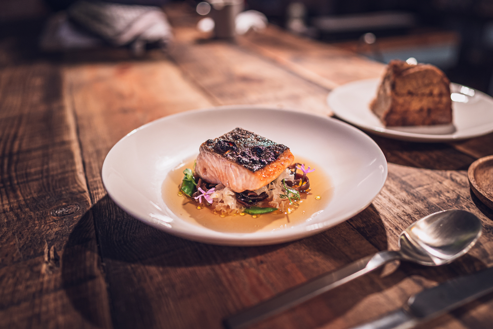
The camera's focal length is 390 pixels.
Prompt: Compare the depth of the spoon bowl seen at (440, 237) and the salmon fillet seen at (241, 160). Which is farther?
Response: the salmon fillet

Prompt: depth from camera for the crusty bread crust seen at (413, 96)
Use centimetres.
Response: approx. 44.6 cm

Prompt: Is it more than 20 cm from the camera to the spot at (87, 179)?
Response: yes

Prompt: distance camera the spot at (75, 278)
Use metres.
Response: approx. 0.262 m

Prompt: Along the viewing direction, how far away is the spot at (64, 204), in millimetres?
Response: approx. 333 mm

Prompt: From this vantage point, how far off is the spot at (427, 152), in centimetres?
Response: approx. 40.1 cm

